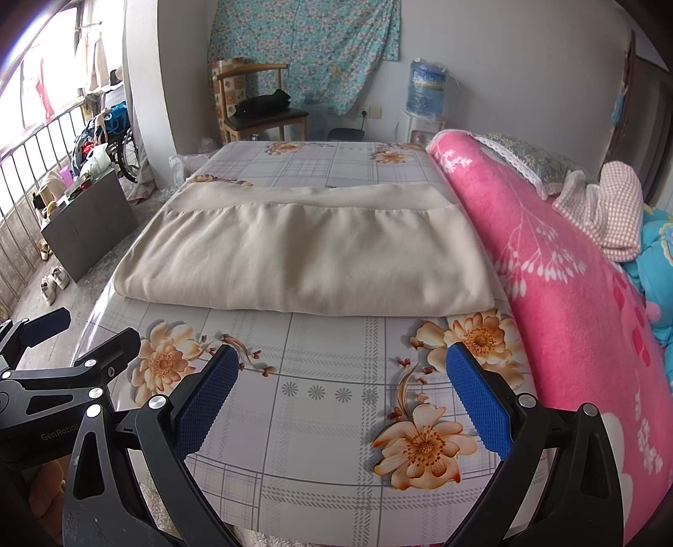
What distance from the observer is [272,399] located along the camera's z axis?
0.213 m

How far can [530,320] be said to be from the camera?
0.265 meters

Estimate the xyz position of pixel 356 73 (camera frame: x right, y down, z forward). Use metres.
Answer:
(0.087, -1.396, 1.375)

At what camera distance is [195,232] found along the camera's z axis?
321mm

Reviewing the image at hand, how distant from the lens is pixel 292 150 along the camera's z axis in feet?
1.964

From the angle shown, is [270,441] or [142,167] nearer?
[270,441]

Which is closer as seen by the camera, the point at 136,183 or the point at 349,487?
the point at 349,487

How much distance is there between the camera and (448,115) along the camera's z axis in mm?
1552

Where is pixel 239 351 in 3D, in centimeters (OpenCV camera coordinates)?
(-10.7, 7.8, 24.4)

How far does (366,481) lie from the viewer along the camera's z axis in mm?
164

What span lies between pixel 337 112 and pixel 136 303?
1774 millimetres

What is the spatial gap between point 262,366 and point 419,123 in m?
1.722

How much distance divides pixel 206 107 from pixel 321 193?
1.784 m

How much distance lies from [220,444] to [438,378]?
0.708 feet

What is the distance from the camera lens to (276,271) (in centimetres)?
26.1

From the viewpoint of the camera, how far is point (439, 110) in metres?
1.392

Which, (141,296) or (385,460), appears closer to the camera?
(385,460)
